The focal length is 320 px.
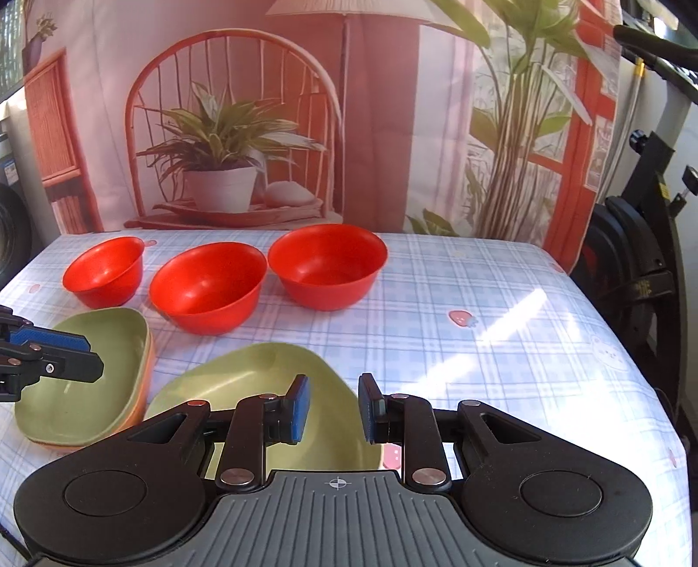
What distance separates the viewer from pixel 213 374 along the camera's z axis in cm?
21.5

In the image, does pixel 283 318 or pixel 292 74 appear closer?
pixel 283 318

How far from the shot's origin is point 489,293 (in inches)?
13.93

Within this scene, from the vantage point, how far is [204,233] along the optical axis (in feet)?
1.58

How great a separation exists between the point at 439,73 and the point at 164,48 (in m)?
0.46

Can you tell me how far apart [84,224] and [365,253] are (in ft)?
2.29

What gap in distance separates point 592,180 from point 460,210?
296 mm

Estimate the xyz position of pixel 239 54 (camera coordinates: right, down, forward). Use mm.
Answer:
(-149, -396, 390)

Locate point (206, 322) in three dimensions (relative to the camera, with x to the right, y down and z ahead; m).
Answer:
(-0.110, 0.015, 0.269)

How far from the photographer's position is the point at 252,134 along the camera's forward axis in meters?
0.49

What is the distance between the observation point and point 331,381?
222 millimetres

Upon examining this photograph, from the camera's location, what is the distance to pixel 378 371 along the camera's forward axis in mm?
275

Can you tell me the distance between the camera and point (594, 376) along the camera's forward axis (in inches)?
9.86

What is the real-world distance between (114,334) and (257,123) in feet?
1.30

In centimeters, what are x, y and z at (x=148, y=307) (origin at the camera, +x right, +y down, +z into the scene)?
(-21.7, 0.3, 34.1)

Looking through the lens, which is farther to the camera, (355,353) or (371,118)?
(371,118)

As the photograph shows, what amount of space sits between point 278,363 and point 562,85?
609 mm

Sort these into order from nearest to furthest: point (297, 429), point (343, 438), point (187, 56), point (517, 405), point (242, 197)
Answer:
point (297, 429)
point (343, 438)
point (517, 405)
point (187, 56)
point (242, 197)

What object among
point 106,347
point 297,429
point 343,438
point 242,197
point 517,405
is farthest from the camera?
point 242,197

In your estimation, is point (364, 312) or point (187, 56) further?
point (187, 56)

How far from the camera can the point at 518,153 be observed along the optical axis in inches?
18.00

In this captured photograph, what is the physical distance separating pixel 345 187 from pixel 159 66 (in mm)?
417

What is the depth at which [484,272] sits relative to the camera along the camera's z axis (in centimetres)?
38.9
